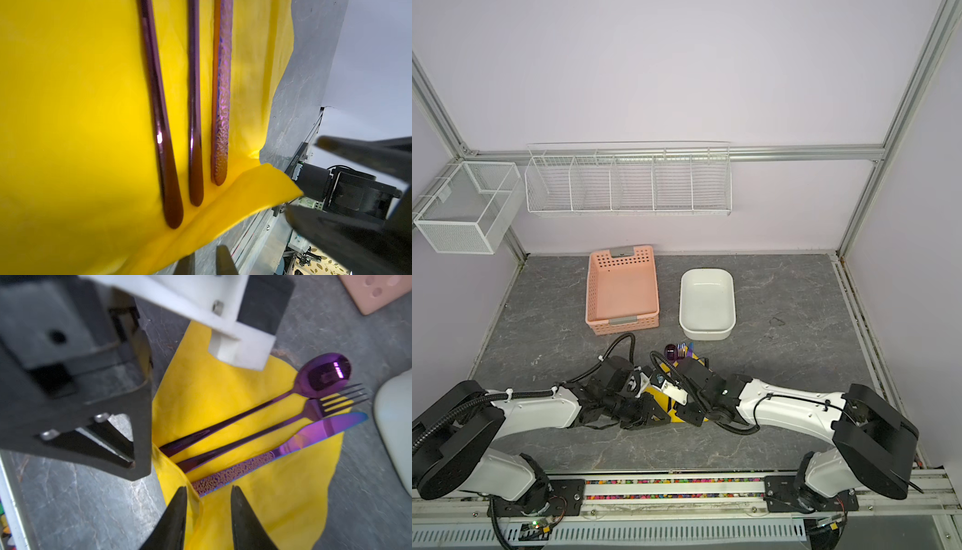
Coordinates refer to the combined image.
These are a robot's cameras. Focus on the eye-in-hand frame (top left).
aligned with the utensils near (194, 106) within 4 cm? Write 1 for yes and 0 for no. 0
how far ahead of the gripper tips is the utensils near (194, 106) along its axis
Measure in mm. 26
